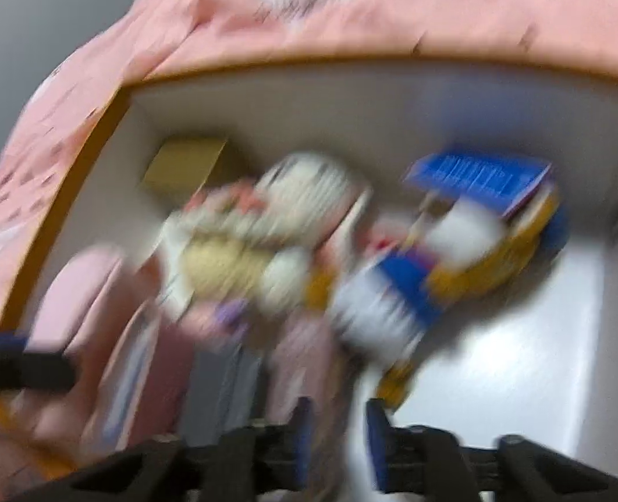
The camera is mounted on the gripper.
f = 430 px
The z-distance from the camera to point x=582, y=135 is 17 cm.
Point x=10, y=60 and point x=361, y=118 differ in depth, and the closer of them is point x=361, y=118.
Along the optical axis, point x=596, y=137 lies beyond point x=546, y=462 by 10 cm.
